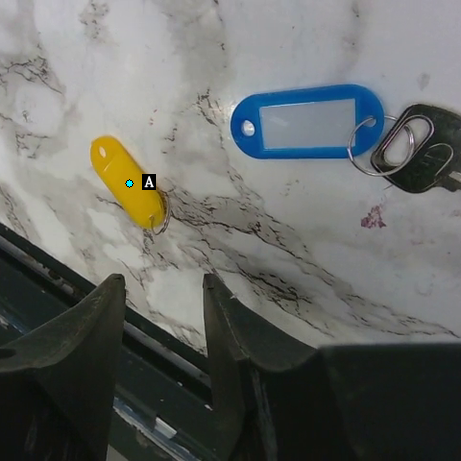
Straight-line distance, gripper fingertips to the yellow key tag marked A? 2.0 inches
